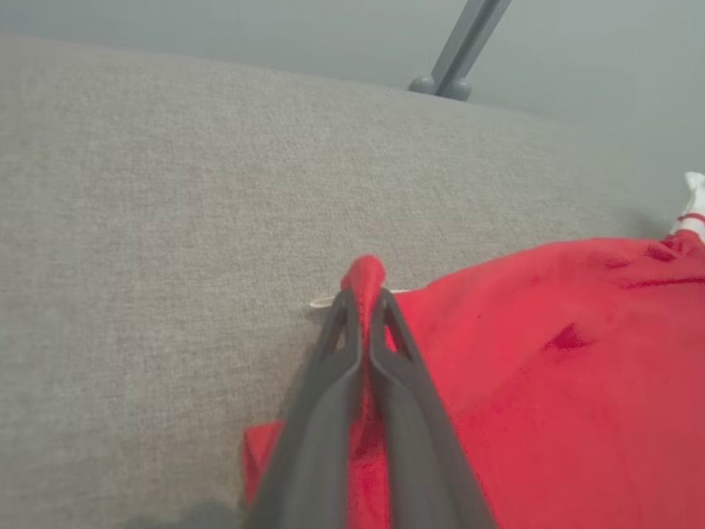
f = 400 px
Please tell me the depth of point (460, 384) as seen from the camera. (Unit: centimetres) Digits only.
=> 13.8
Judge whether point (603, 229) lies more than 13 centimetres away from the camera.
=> Yep.
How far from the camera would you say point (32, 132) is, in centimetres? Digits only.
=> 17.2
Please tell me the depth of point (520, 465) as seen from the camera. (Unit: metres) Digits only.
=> 0.142
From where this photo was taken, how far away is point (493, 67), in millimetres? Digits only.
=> 640
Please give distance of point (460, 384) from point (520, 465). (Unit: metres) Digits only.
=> 0.037
